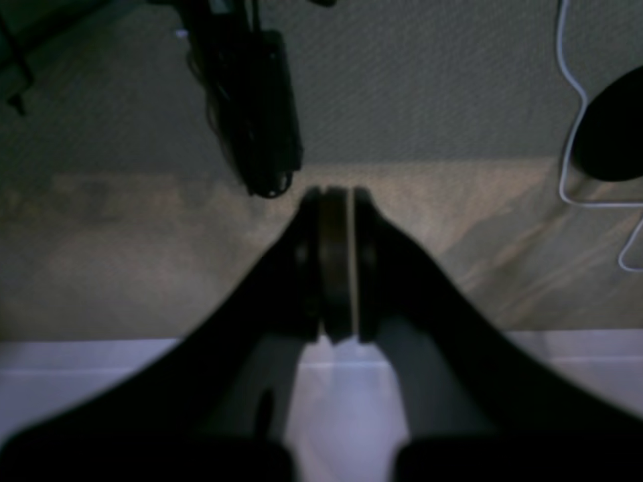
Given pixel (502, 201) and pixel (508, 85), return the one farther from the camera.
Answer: pixel (502, 201)
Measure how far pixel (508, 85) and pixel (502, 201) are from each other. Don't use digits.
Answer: twenty-three centimetres
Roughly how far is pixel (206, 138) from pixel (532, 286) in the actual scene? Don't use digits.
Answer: seventy-eight centimetres
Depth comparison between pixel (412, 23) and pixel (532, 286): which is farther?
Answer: pixel (532, 286)
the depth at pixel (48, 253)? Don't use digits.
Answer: seventy-nine centimetres
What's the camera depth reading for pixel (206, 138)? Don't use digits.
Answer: sixty-two centimetres
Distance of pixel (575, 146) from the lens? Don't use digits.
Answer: sixty-one centimetres
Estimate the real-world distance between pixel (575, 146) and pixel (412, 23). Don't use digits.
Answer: thirty-six centimetres
